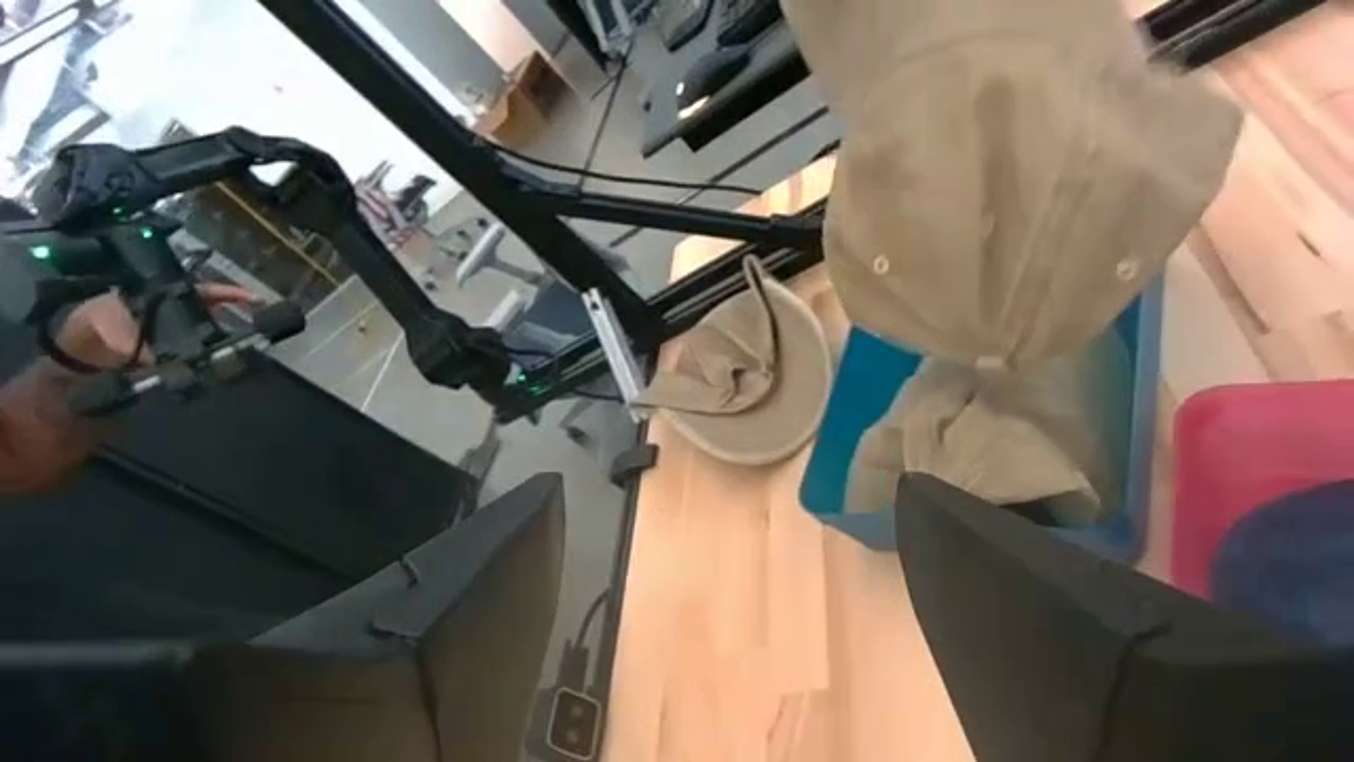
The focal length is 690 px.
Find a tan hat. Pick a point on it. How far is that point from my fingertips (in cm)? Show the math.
Where the fingertips would meet: pixel (737, 503), depth ≈ 10.9 cm
Tan hat: pixel (741, 392), depth ≈ 63.1 cm
Ahead = object depth − fingertip depth = 63.1 − 10.9 = 52.2 cm
Right of the fingertips ≈ 5.4 cm
Down from the fingertips ≈ -1.3 cm
Straight-line distance = √(ahead² + right² + down²) = √(52.2² + 5.4² + (-1.3)²) = 52.5 cm
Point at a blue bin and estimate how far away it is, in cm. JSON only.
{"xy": [876, 369], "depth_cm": 51.3}
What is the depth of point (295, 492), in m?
2.113
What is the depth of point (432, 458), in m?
2.738
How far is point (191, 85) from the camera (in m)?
4.590
